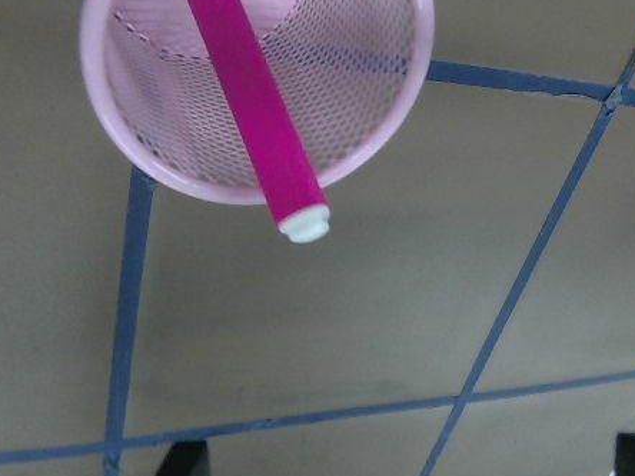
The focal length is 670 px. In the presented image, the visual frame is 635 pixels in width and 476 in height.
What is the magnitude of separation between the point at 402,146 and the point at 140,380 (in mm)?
187

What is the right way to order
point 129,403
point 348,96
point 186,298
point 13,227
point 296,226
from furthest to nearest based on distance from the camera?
point 129,403
point 186,298
point 13,227
point 348,96
point 296,226

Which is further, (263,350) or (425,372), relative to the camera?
(425,372)

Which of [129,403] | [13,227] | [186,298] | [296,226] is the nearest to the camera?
[296,226]

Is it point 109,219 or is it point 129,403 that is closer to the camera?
point 109,219

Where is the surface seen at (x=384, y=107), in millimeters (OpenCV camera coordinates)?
(19, -38, 192)

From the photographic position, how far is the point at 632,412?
0.586m

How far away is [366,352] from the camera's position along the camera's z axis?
414 mm

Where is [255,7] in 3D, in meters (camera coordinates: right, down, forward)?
(-0.024, -0.088, 0.253)

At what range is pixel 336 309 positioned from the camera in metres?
0.381

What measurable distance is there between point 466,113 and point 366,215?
0.237 ft

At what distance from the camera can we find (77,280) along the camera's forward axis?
314 mm

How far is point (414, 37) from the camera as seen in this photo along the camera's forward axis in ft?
0.583

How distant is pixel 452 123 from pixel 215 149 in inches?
6.17

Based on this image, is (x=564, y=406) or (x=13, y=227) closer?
(x=13, y=227)

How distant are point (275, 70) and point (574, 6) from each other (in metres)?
0.155

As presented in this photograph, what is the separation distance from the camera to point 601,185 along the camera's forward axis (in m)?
0.386

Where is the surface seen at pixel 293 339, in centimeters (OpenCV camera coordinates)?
(-1.3, 5.8, 38.5)

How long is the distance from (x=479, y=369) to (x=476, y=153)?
0.615 ft

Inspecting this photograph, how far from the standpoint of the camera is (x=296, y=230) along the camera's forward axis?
17.6 centimetres

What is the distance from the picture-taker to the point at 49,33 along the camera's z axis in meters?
0.242

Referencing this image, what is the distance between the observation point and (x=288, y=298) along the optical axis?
0.363 meters

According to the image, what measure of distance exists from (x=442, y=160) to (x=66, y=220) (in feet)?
0.591
